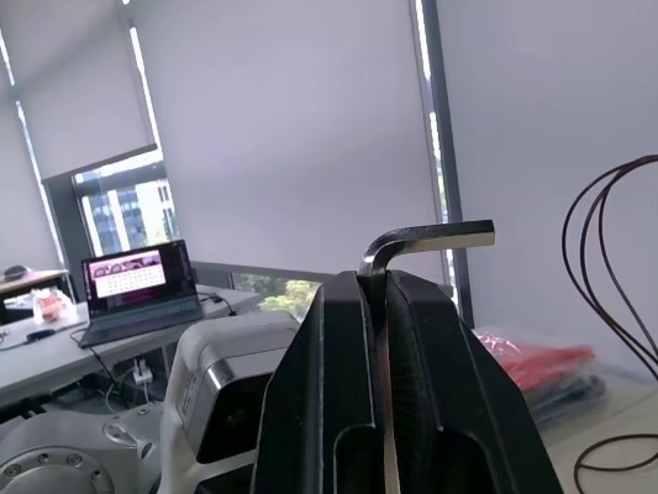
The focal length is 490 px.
[INFO] nearer item, pixel (208, 422) vs pixel (396, 22): Pixel (208, 422)
[INFO] which farther pixel (387, 250) or pixel (252, 339): Pixel (252, 339)
[INFO] estimated depth of pixel (247, 385): 15.1 centimetres
[INFO] lens-to-pixel (448, 120) distance: 101.2 centimetres
[INFO] pixel (96, 343) range from camera: 107.7 centimetres
